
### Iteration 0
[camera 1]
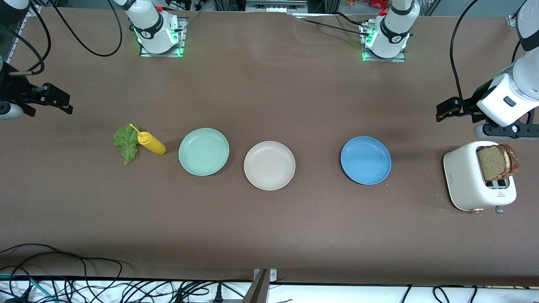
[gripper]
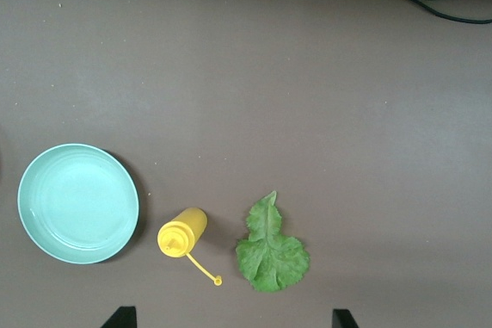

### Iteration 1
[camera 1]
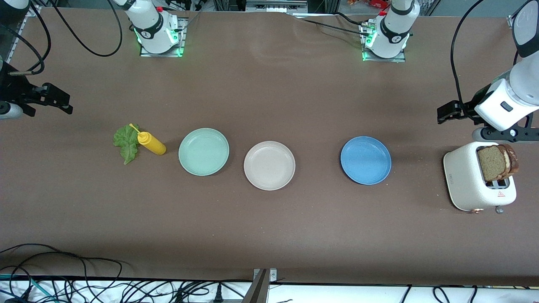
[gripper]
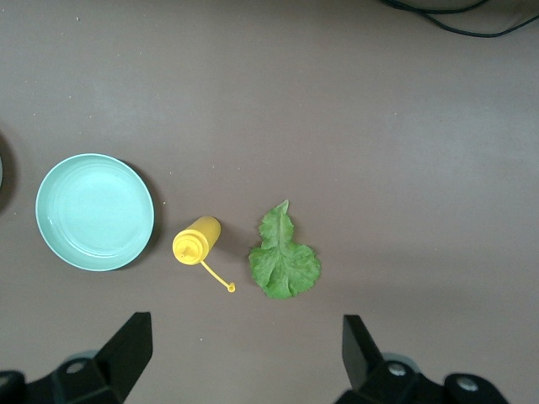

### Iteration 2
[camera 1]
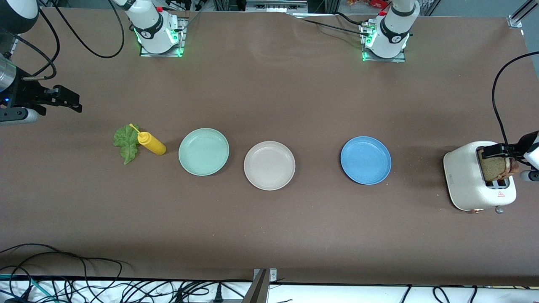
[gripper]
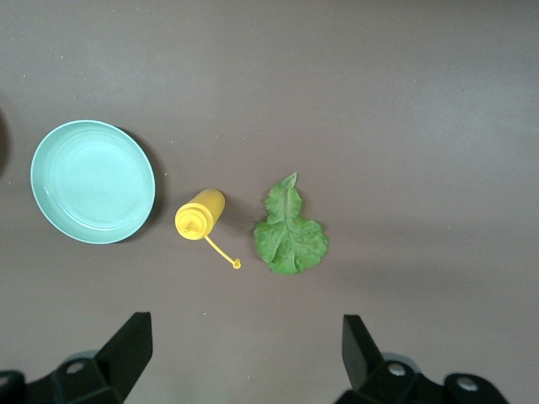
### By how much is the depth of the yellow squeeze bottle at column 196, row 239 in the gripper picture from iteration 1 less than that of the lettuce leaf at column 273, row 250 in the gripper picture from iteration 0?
5.4 inches

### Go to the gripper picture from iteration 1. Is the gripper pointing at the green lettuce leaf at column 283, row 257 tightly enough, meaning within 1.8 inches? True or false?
false

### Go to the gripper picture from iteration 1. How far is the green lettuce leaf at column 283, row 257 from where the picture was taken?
22.0 inches

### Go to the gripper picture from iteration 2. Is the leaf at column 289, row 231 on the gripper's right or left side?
right

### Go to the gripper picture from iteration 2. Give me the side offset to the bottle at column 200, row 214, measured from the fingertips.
left: 2.9 inches

